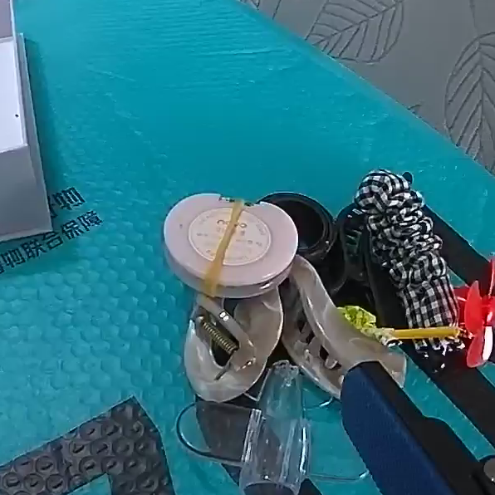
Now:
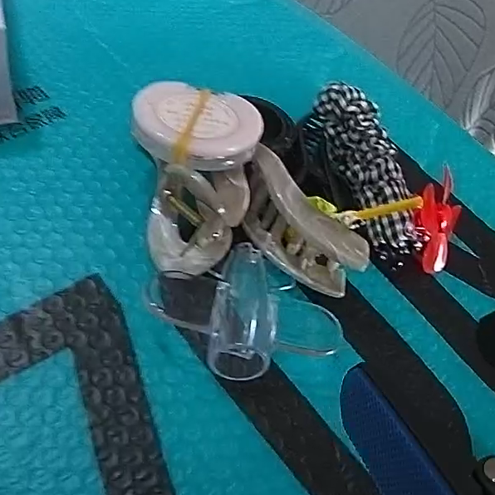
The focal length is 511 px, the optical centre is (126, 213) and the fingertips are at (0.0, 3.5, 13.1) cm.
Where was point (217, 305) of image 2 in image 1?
[251, 432]
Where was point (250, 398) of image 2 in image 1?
out of view
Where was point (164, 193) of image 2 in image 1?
[198, 318]
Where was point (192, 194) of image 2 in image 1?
[224, 326]
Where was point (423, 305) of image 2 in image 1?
[466, 403]
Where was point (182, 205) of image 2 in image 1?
[216, 332]
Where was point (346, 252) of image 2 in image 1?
[385, 366]
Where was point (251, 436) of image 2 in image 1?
out of view
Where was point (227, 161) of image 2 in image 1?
[261, 286]
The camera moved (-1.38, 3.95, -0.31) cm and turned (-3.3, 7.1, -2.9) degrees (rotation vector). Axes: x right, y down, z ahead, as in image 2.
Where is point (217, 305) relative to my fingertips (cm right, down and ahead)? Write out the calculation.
Match in image 1: (251, 432)
Lens distortion: too large to triangulate
Depth ≈ 18.4 cm
Right of the camera ≈ 3.4 cm
Down from the camera ≈ 3.4 cm
From the fingertips = (right, down, depth) − fingertips = (3.4, 3.4, 18.4) − (0.0, 3.5, 13.1) = (3.4, -0.1, 5.3) cm
Between the fingers? no
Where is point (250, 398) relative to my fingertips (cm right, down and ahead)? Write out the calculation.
Match in image 1: out of view, so can't triangulate
Depth ≈ 18.0 cm
Right of the camera ≈ 4.7 cm
Down from the camera ≈ 7.0 cm
From the fingertips = (right, down, depth) − fingertips = (4.7, 7.0, 18.0) − (0.0, 3.5, 13.1) = (4.7, 3.5, 4.9) cm
Between the fingers? no
